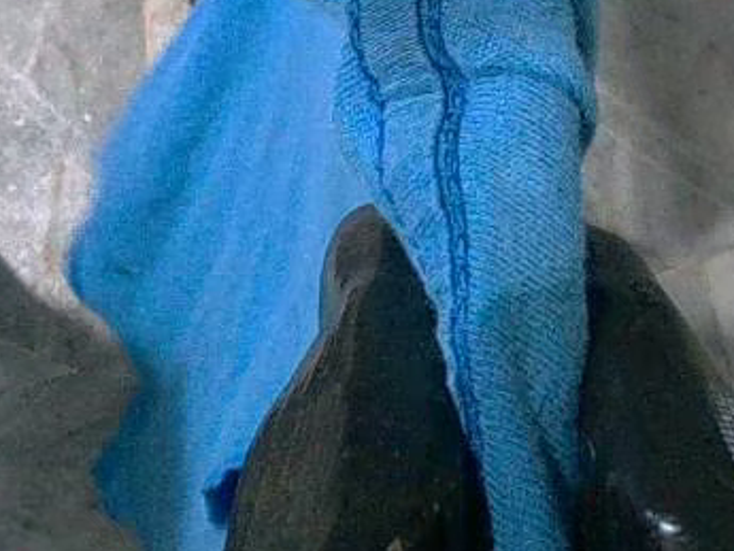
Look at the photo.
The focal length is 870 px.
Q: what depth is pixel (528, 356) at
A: approximately 2.4 inches
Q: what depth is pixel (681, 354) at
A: approximately 2.5 inches
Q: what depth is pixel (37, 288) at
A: approximately 28.4 inches
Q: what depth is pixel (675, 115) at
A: approximately 30.4 inches
